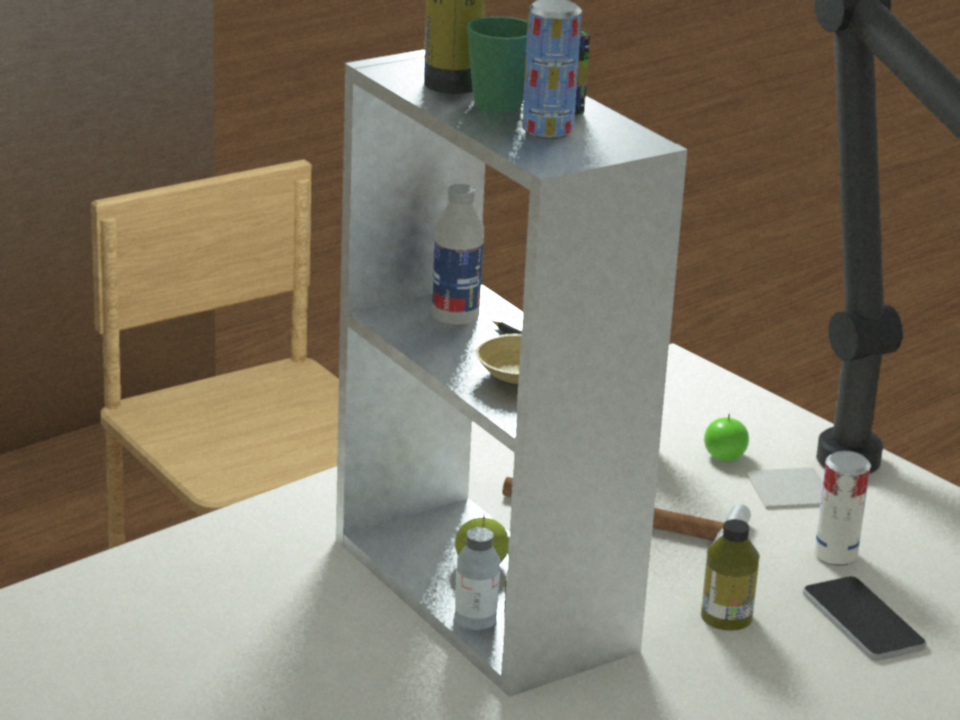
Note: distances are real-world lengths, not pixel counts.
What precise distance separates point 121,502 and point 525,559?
1.842 m

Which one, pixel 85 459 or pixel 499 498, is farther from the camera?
pixel 85 459

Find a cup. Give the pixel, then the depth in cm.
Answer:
[498, 62], 236.7 cm

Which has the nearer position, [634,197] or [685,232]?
[634,197]

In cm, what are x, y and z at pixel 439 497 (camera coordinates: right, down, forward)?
(-5.0, 17.0, 282.8)

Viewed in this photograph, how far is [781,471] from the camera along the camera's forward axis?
9.784 ft

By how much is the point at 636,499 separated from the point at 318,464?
148.1cm

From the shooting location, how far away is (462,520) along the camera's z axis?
2.806 meters

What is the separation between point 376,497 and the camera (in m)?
2.770

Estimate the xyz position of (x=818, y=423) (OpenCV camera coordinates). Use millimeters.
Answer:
(461, 86, 3118)

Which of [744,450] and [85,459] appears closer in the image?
[744,450]

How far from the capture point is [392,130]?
2.565 meters

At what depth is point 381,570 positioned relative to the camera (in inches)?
106.29

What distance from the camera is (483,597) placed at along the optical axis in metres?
2.571

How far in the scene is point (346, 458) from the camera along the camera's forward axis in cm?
271.9

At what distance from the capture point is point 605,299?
7.699ft

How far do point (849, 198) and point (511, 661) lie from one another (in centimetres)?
79.1

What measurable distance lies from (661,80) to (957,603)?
457.3cm
